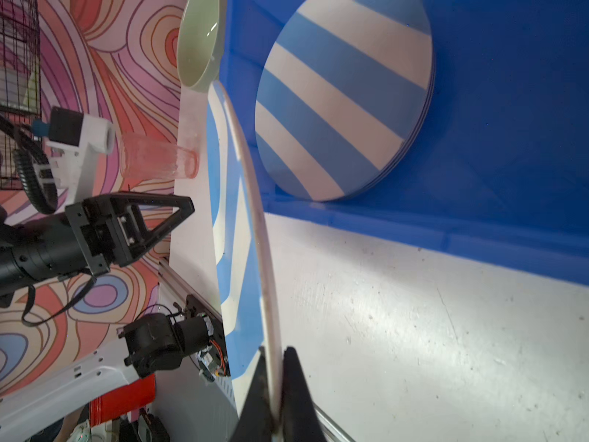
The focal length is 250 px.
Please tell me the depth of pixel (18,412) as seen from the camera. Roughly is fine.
0.30 metres
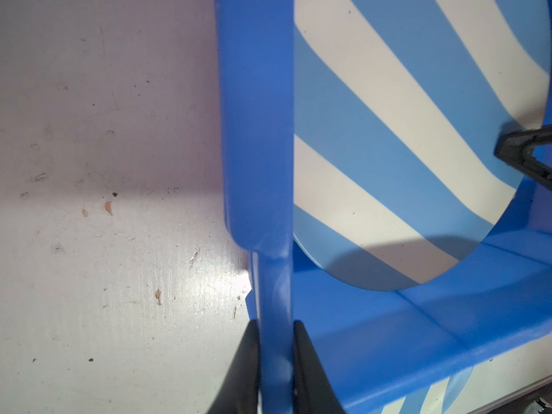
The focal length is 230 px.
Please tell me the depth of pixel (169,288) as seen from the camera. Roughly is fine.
0.16 metres
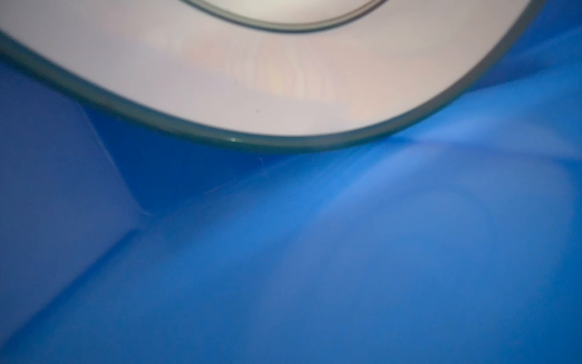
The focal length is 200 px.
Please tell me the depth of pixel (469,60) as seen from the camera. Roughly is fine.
0.07 metres
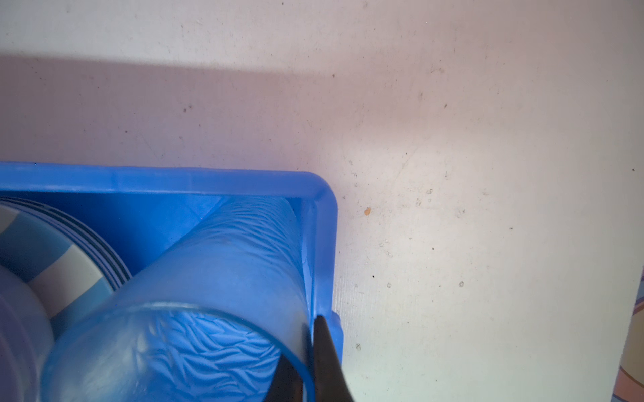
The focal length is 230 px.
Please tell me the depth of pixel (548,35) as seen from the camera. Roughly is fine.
0.21 metres
